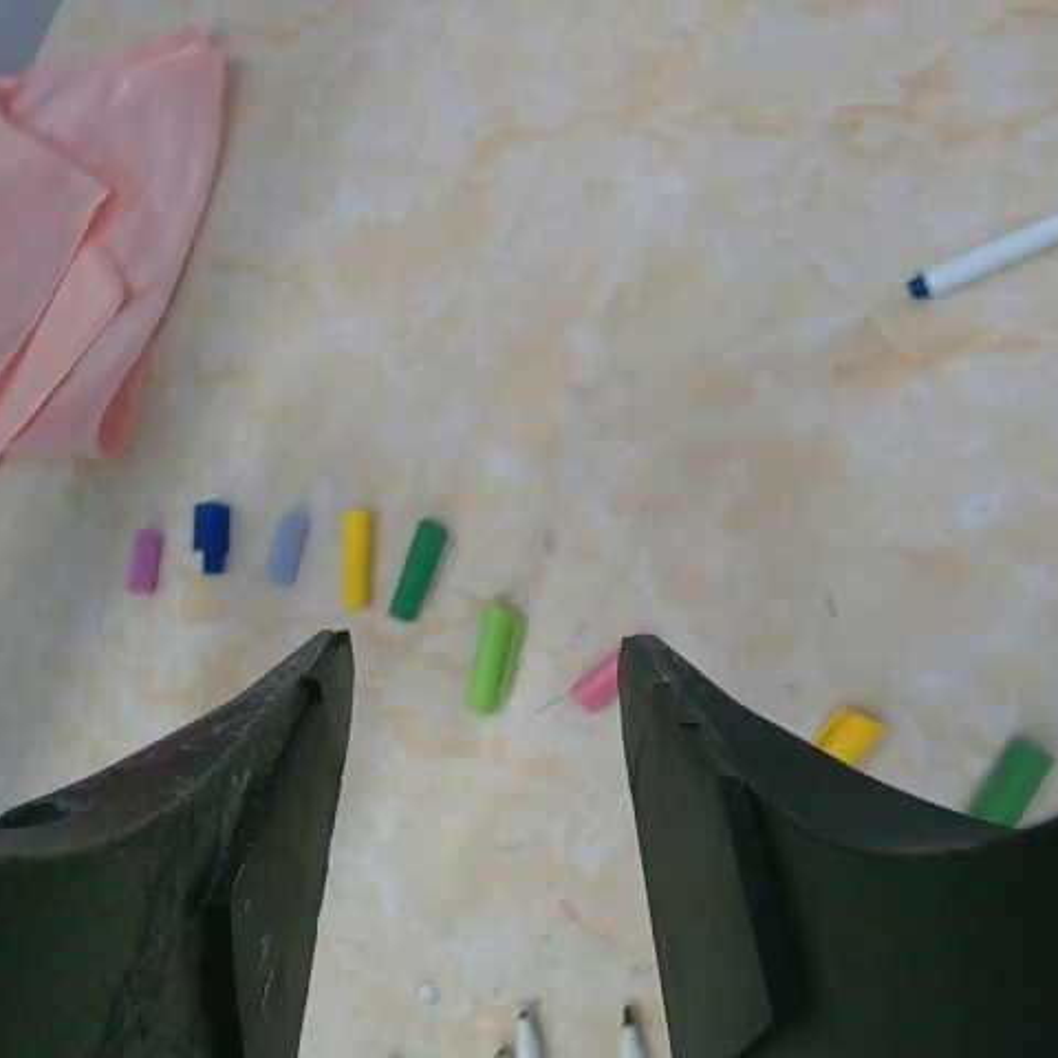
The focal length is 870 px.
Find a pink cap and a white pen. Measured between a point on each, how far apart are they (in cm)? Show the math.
Pink cap: at (146, 552), depth ≈ 42.5 cm
White pen: at (527, 1026), depth ≈ 30.2 cm
Gap across the image ≈ 24.8 cm
Depth gap = 42.5 - 30.2 = 12.3 cm
Total distance = √(gap across the image² + depth gap²) = √(24.8² + 12.3²) = 27.7 cm
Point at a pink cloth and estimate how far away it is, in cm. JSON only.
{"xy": [73, 170], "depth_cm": 49.7}
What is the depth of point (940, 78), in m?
0.30
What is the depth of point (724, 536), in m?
0.31
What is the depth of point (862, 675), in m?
0.28
